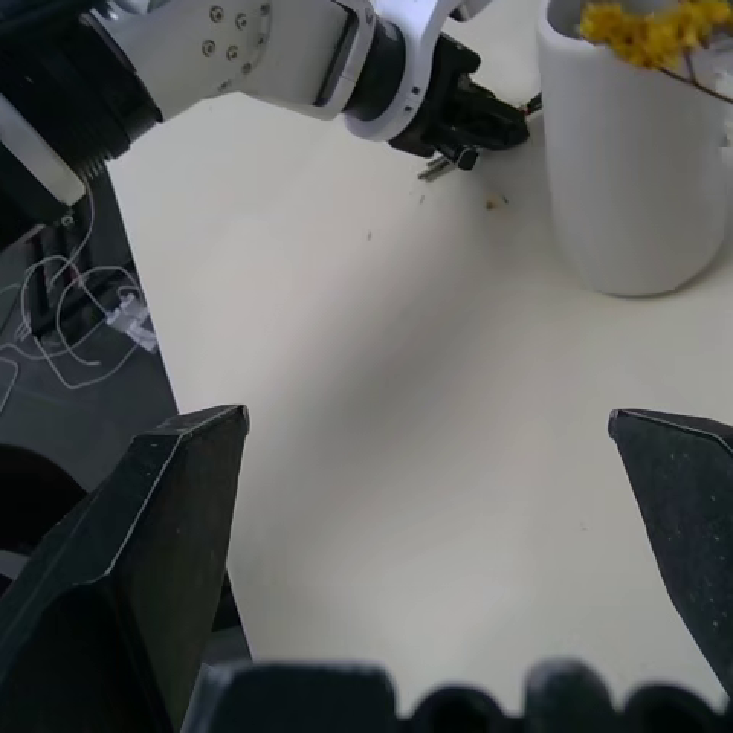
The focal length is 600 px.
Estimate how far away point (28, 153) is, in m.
0.219
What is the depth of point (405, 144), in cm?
34.8
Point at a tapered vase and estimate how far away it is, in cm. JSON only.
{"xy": [637, 184], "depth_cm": 25.5}
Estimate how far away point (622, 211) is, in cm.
27.0
